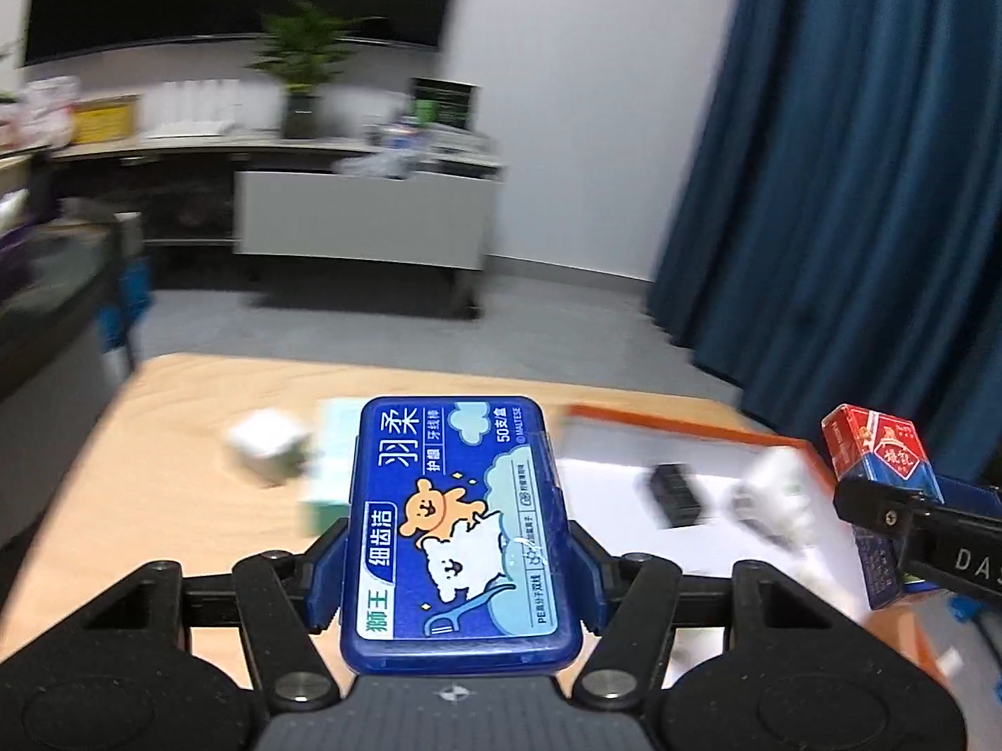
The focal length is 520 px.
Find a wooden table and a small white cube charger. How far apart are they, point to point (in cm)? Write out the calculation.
Wooden table: pixel (181, 438), depth ≈ 33.7 cm
Small white cube charger: pixel (268, 445), depth ≈ 31.2 cm
Offset in the image plane ≈ 8.1 cm
Depth offset = 33.7 - 31.2 = 2.5 cm
Straight-line distance = √(offset in the image plane² + depth offset²) = √(8.1² + 2.5²) = 8.5 cm
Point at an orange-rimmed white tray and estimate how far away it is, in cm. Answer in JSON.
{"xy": [614, 473], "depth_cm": 39.0}
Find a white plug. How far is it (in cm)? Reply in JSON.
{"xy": [774, 494], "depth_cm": 33.9}
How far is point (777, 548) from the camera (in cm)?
34.8
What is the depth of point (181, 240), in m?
1.21
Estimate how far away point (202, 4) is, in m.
1.02
